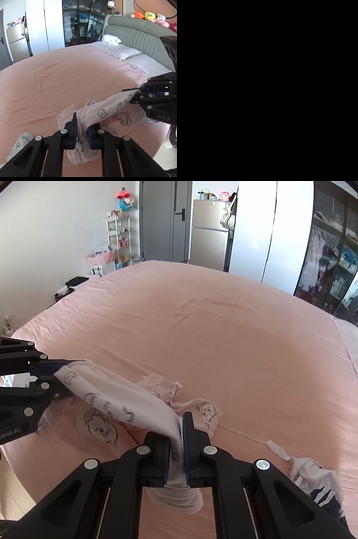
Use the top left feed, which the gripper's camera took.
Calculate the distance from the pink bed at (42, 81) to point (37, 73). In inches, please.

About 6.0 in.

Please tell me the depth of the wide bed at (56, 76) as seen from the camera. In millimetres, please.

About 542 mm.

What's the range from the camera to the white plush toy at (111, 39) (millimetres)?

Roughly 1087 mm.

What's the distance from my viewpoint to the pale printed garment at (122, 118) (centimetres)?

16.0 cm or so.

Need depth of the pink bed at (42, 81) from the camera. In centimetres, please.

I'd say 49.6 cm.

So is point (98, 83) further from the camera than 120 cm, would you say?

Nope.

